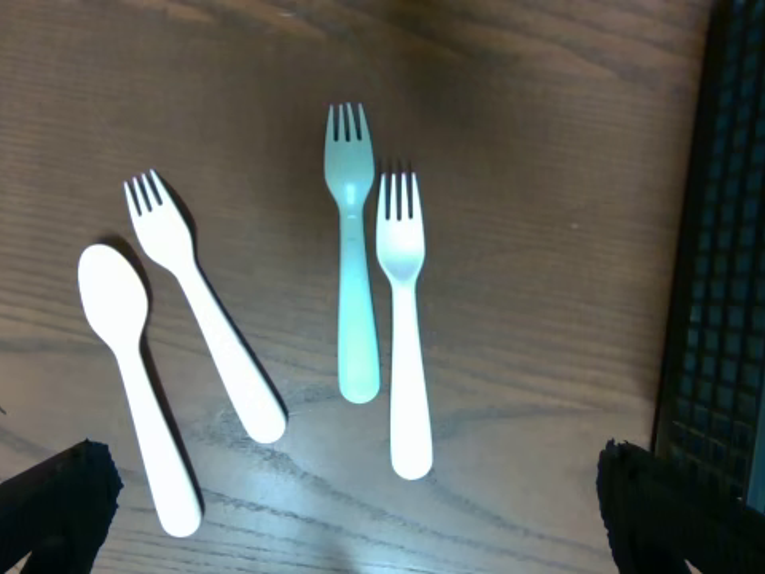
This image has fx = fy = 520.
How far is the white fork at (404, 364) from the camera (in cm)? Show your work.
Actual size ≈ 16.4 cm
Edge pixels: (398, 174), (409, 479)
Size in the image = √((409 − 398)² + (479 − 174)²) = 305 px
Distance from the camera = focal length × actual size ÷ size in the image = 520 × 16.4 ÷ 305 = 28.0 cm
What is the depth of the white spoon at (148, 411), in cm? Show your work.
Actual size ≈ 16.1 cm
Edge pixels: (98, 245), (185, 535)
Size in the image = √((185 − 98)² + (535 − 245)²) = 303 px
Distance from the camera = focal length × actual size ÷ size in the image = 520 × 16.1 ÷ 303 = 27.6 cm
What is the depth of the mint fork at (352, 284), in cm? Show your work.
Actual size ≈ 16.0 cm
Edge pixels: (348, 104), (355, 402)
Size in the image = √((355 − 348)² + (402 − 104)²) = 298 px
Distance from the camera = focal length × actual size ÷ size in the image = 520 × 16.0 ÷ 298 = 27.9 cm
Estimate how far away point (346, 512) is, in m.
0.281
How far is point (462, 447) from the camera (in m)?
0.282
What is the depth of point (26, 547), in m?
0.072
